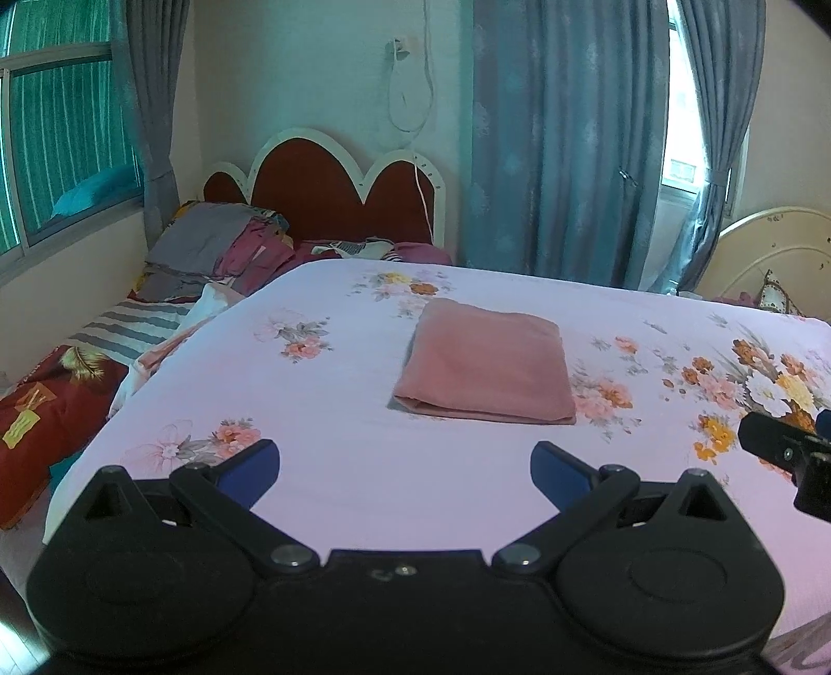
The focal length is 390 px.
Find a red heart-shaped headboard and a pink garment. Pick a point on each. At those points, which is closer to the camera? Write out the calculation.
Red heart-shaped headboard: at (333, 192), depth ≈ 173.7 cm
Pink garment: at (486, 361), depth ≈ 56.6 cm
Comparison: 56.6 < 173.7
Answer: pink garment
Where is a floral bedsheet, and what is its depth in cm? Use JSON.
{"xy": [338, 416], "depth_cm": 51.3}
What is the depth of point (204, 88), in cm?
162.7
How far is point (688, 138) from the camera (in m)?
1.147
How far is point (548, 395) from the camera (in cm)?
52.3
